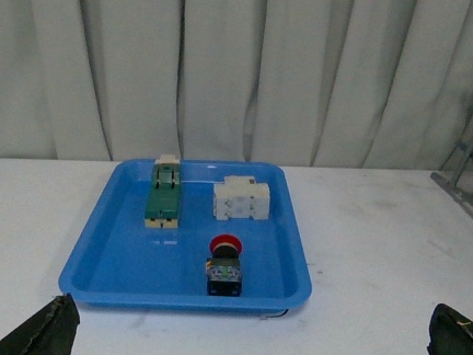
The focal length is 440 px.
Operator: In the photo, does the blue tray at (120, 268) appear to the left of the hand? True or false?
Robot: true
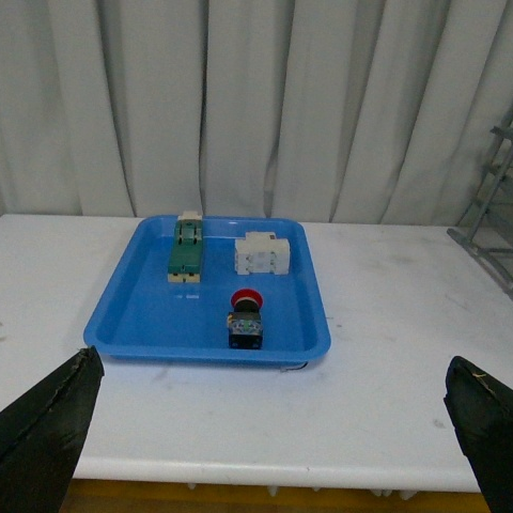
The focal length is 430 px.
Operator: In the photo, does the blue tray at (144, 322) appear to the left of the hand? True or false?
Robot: true
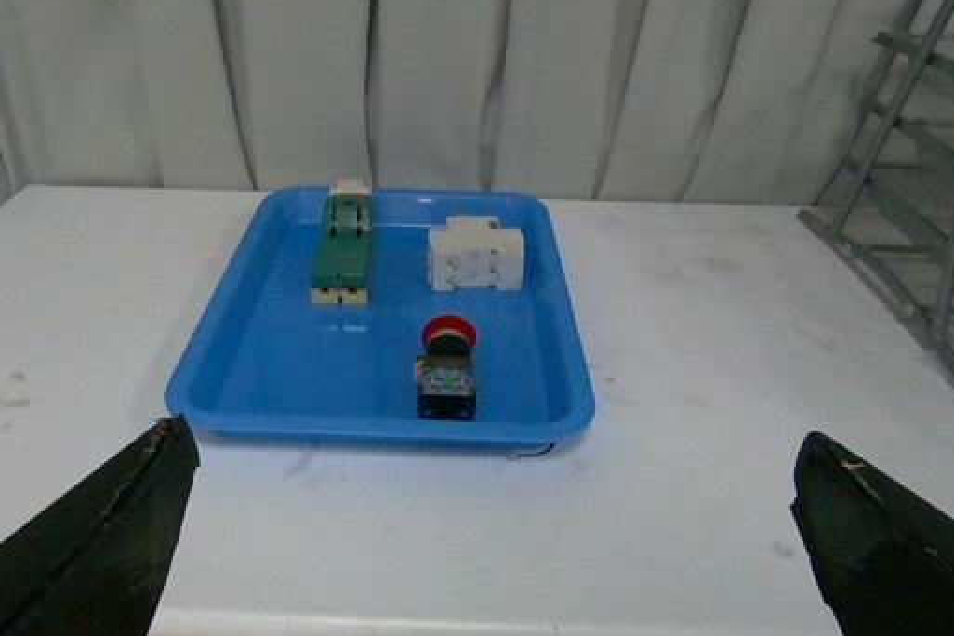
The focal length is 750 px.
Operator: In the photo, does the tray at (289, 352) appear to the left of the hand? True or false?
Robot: true
